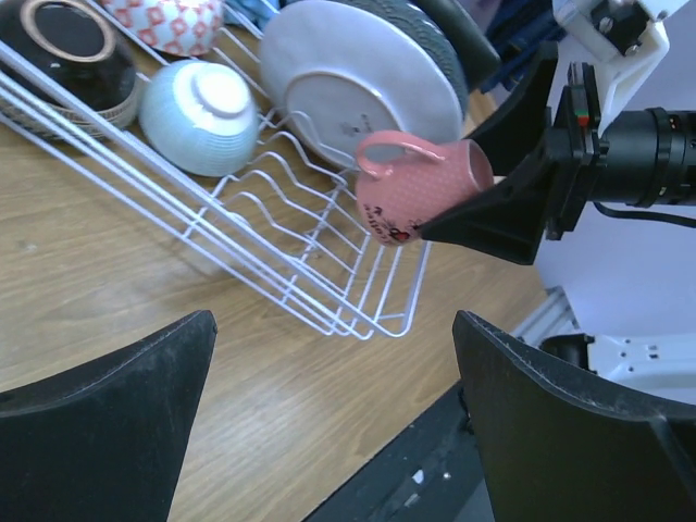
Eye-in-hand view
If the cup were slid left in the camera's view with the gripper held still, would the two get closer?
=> yes
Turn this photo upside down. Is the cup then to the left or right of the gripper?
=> left
